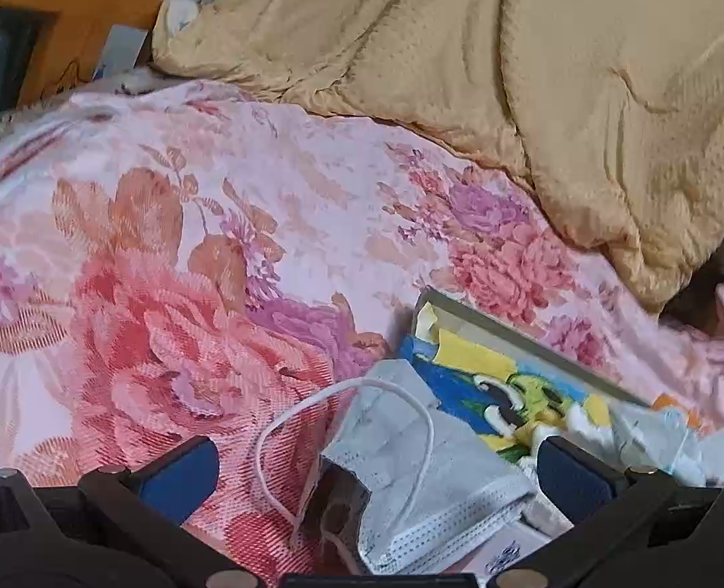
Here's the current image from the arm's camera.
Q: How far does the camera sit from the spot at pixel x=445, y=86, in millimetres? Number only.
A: 818
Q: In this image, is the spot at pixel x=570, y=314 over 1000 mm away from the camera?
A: nope
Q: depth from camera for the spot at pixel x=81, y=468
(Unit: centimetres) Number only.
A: 12.4
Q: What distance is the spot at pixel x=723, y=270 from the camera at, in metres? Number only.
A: 0.744
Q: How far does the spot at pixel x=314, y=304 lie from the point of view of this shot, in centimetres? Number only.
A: 33.5
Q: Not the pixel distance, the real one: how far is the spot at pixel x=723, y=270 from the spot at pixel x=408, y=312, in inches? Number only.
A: 27.5
